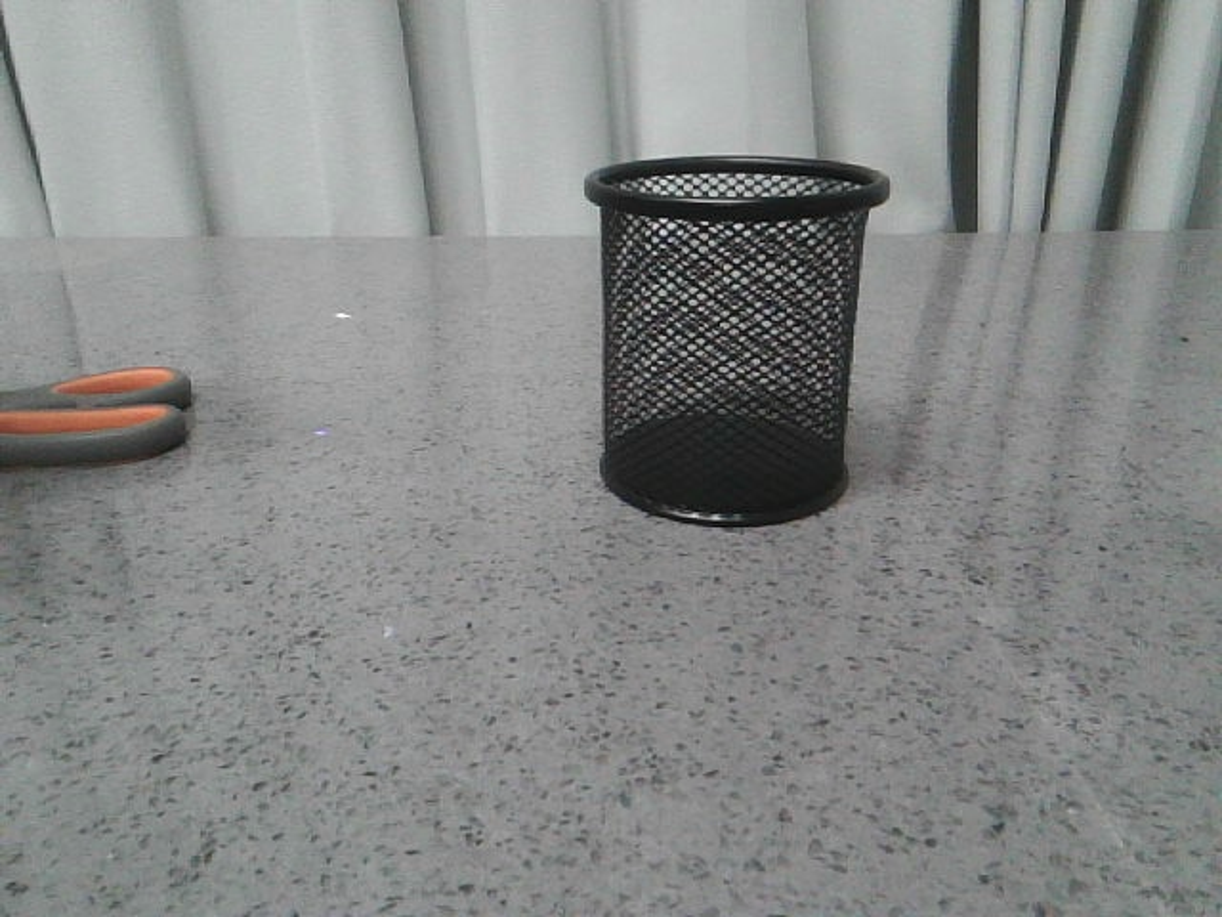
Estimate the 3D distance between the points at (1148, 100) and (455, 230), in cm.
51.4
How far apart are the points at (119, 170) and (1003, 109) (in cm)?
61.4
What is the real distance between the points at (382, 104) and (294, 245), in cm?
13.6
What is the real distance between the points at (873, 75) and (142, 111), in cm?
50.7
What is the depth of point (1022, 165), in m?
0.667
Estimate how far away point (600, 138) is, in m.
0.662
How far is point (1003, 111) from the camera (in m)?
0.652
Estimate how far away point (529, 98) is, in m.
0.633
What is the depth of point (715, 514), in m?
0.280
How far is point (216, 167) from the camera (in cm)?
69.6
